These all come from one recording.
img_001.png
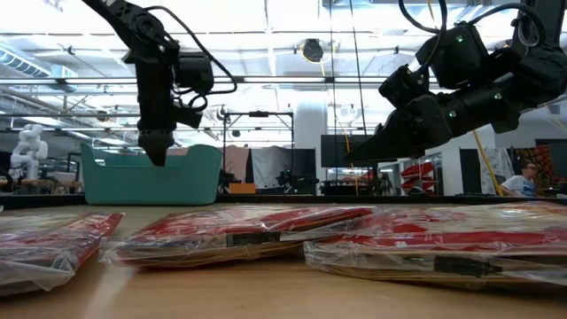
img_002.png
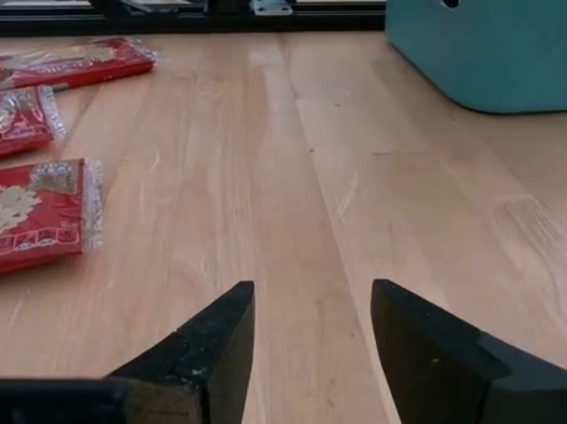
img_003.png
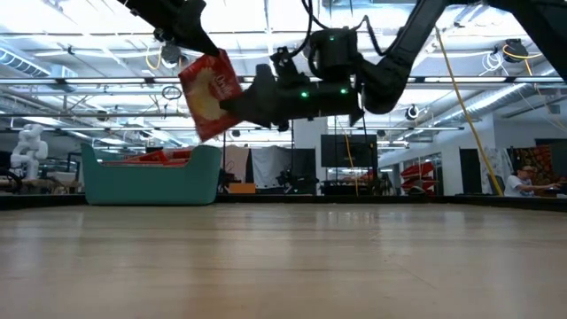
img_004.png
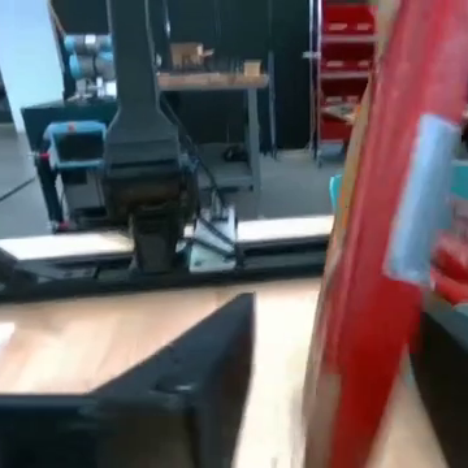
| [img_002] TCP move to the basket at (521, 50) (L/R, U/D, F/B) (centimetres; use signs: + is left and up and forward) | (-18.0, 7.5, 24.1) |
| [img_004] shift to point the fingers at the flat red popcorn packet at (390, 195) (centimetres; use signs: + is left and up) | (-0.7, 3.7) |
